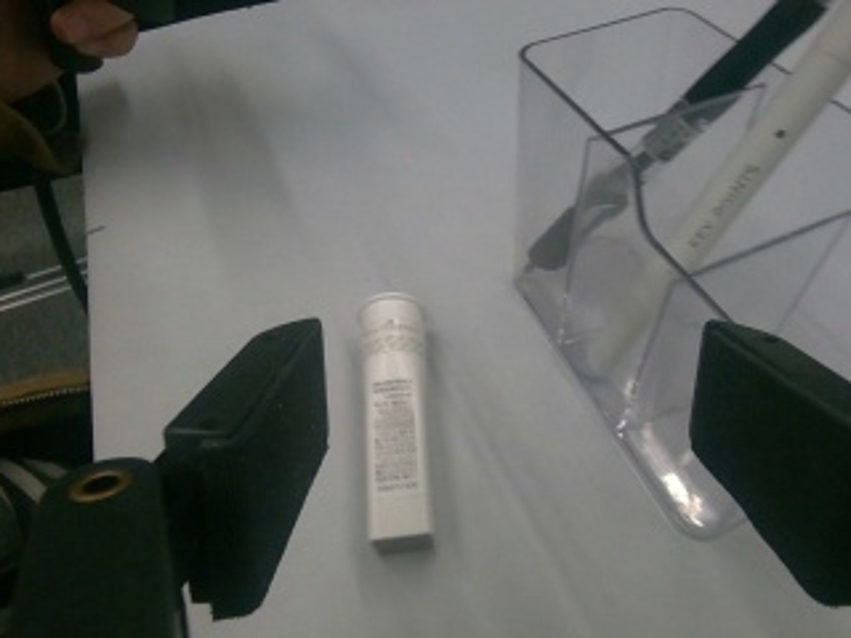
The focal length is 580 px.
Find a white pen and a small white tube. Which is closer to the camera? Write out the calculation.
White pen: pixel (809, 99), depth ≈ 14.4 cm
Small white tube: pixel (394, 338), depth ≈ 20.4 cm
Compare the depths: 14.4 < 20.4
Closer: white pen
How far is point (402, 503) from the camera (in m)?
0.170
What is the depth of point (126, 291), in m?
0.255
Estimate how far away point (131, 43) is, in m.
0.260
